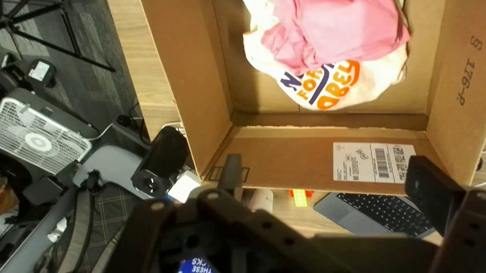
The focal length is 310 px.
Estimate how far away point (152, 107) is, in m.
0.854
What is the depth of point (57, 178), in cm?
137.4
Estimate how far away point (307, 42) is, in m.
0.595
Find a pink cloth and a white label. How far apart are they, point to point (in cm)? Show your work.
Pink cloth: pixel (341, 25), depth ≈ 54.6 cm
White label: pixel (367, 162), depth ≈ 57.9 cm
Offset in the image plane ≈ 25.4 cm
Depth offset = 57.9 - 54.6 = 3.3 cm
Straight-line distance = sqrt(offset in the image plane^2 + depth offset^2) = sqrt(25.4^2 + 3.3^2) = 25.6 cm
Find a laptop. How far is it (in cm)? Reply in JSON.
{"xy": [369, 214], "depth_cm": 90.7}
